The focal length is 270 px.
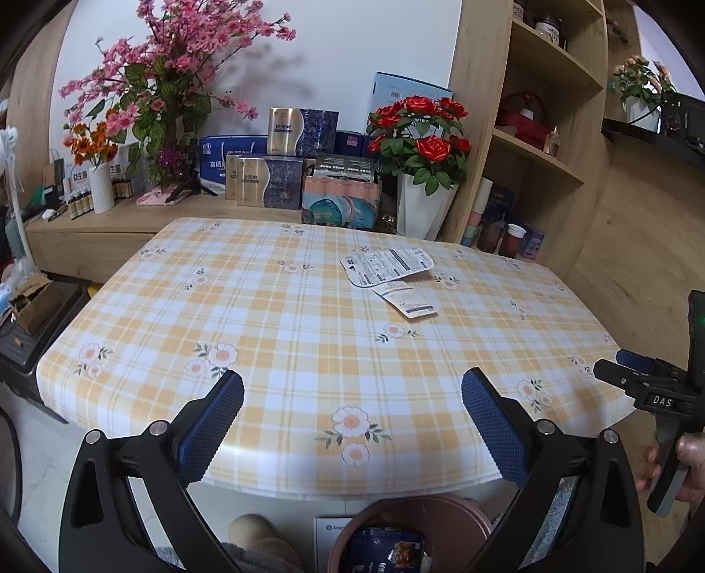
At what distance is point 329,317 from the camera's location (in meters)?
0.39

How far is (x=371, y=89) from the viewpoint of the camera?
76.4 centimetres

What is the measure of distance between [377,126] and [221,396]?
838mm

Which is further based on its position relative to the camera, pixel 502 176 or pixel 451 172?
pixel 502 176

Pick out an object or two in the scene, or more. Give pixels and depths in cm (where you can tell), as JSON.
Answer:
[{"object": "large white printed wrapper", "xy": [387, 266], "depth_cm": 51.5}, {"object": "low wooden shelf", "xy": [132, 221], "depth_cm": 65.8}, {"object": "checked tablecloth", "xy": [287, 335], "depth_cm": 35.1}, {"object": "smaller card-like packet", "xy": [408, 299], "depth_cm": 43.8}, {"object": "brown bin", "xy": [423, 525]}]

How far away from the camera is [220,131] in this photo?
828 millimetres

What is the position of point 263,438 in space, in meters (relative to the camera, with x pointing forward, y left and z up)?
(0.229, 0.085, -0.142)

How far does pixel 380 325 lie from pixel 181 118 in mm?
1098

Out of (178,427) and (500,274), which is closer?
(178,427)

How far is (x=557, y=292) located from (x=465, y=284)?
1.214 ft

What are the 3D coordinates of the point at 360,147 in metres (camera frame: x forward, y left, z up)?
(0.804, -0.033, 0.480)

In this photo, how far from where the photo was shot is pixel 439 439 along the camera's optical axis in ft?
0.84

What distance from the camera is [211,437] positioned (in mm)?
75

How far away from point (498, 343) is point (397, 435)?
0.26 m

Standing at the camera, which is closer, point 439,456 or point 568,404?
point 439,456

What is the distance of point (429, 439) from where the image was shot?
255 millimetres

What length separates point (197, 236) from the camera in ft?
1.76

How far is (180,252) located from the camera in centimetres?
47.7
